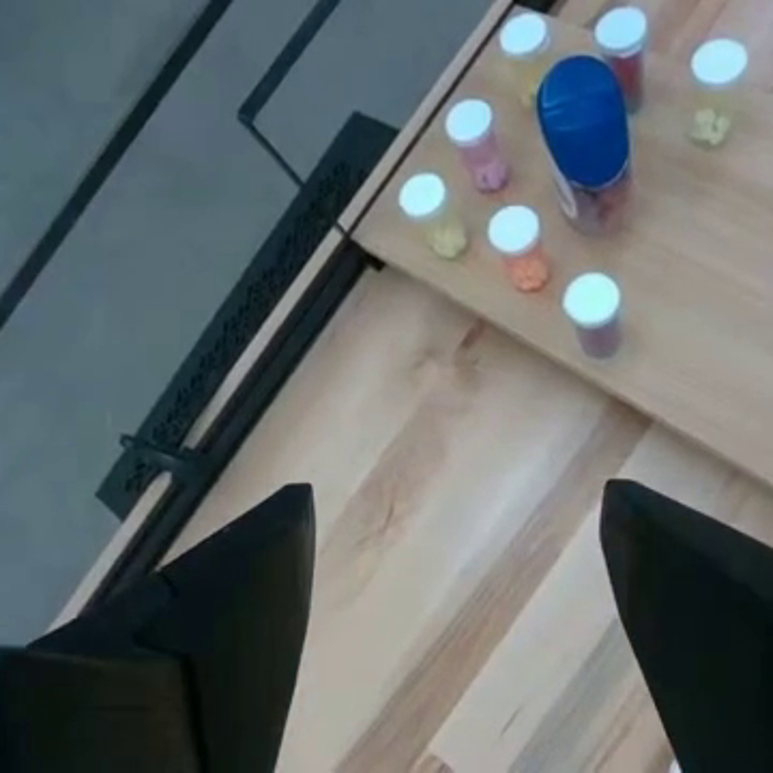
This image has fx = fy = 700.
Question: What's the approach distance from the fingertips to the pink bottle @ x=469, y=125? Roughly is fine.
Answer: I'd say 0.32 meters.

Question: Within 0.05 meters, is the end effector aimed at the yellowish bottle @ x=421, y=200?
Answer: yes

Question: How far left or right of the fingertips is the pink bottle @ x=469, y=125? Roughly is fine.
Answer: About 0.03 meters to the right, I think.

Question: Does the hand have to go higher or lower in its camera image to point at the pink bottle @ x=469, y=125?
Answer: The answer is up.

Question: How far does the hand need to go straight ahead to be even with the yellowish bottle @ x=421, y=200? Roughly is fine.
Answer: Looks like 0.30 meters.

